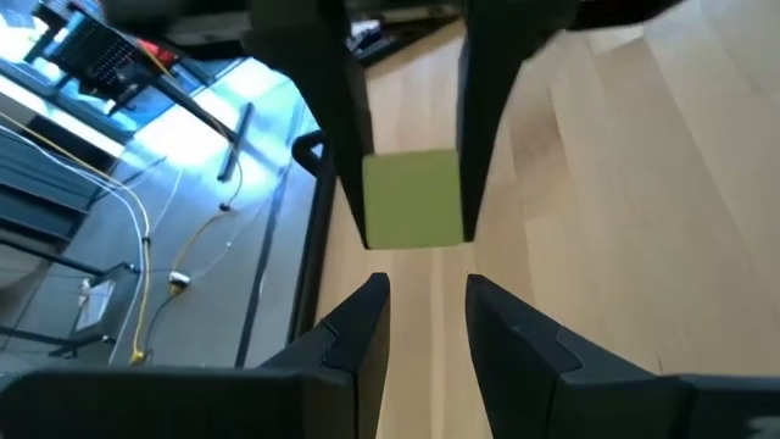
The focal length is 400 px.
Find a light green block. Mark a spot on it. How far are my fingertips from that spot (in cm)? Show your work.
Where the fingertips would meet: at (429, 292), depth ≈ 11.0 cm
Light green block: at (410, 178), depth ≈ 13.0 cm
Forward = object depth − fingertip depth = 13.0 − 11.0 = 2.0 cm
Right of the fingertips ≈ -0.5 cm
Down from the fingertips ≈ -3.4 cm
Straight-line distance = √(forward² + right² + down²) = √(2.0² + (-0.5)² + (-3.4)²) = 4.0 cm
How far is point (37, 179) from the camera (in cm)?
358.3
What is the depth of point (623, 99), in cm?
35.8
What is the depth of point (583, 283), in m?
0.303
